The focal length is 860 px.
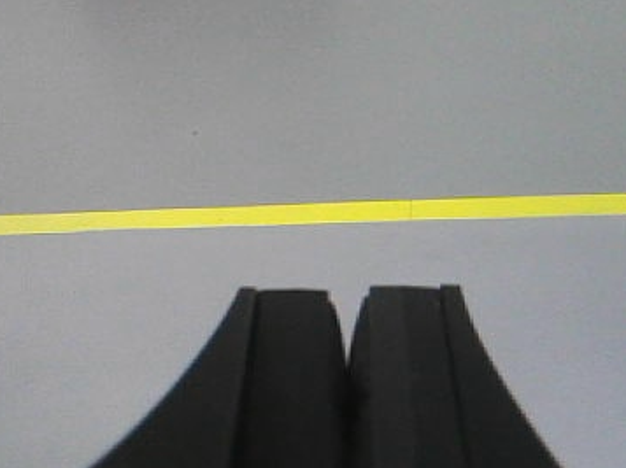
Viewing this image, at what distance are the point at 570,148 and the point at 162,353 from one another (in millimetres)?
792

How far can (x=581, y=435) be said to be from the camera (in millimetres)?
1124

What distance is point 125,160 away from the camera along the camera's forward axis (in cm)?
173.0

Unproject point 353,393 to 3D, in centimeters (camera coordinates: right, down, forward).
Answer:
(0.5, 1.8, 10.5)

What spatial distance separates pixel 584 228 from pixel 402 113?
0.472 metres

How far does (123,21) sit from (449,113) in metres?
0.956

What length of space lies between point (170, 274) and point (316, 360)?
4.501 feet

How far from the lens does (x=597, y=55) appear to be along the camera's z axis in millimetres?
1770

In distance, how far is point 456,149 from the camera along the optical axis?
5.244ft

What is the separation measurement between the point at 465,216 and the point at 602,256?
231 mm

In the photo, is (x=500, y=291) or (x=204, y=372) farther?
(x=500, y=291)

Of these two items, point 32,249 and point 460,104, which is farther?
point 460,104

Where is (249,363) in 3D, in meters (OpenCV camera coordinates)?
(-0.007, 0.015, 0.106)

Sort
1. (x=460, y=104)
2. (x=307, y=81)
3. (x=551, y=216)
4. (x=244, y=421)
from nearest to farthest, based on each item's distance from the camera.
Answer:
(x=244, y=421) < (x=551, y=216) < (x=460, y=104) < (x=307, y=81)

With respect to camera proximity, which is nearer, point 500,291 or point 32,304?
point 500,291

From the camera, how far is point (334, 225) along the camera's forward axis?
149.3 centimetres

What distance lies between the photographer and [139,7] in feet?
7.379

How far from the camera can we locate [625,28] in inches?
72.22

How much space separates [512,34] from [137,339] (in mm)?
1059

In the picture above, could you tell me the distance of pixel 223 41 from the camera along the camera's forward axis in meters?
2.048

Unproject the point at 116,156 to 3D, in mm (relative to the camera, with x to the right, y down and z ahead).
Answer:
(-390, -154, 1745)

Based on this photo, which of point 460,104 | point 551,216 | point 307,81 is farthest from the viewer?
point 307,81

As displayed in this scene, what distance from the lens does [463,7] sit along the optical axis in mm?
2004
